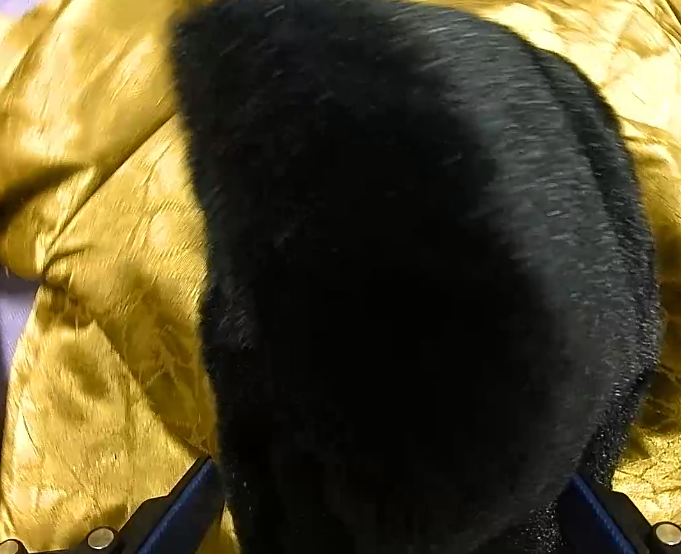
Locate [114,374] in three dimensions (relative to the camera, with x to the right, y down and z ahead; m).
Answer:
(-0.077, 0.029, 0.114)

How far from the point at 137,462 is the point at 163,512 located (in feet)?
0.145

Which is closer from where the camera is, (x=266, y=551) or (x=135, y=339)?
(x=266, y=551)

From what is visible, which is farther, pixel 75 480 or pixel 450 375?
pixel 75 480

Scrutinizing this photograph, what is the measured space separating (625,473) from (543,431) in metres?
0.069

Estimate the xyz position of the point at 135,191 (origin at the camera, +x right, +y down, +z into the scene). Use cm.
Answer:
(-7.0, -3.1, 11.9)

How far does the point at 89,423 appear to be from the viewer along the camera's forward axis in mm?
111

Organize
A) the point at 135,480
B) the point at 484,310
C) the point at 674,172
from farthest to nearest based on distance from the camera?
the point at 135,480
the point at 674,172
the point at 484,310

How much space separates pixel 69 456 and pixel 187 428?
0.188ft

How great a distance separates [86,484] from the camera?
108mm

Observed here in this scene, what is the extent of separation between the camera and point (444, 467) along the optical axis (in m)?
0.064

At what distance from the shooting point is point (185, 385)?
11.0 centimetres

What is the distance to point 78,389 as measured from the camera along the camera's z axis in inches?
4.46

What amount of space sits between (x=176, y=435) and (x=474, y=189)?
10.7cm

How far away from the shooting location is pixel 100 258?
116 mm

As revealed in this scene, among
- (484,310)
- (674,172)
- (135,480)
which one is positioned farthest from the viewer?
(135,480)

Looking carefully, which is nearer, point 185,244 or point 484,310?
point 484,310

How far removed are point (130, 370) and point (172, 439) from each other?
0.027 metres

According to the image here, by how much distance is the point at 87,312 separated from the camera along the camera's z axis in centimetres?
11.7

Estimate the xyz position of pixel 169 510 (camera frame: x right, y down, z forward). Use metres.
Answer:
(-0.042, 0.051, 0.074)

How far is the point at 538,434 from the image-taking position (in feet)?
0.200

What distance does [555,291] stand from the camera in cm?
6.2
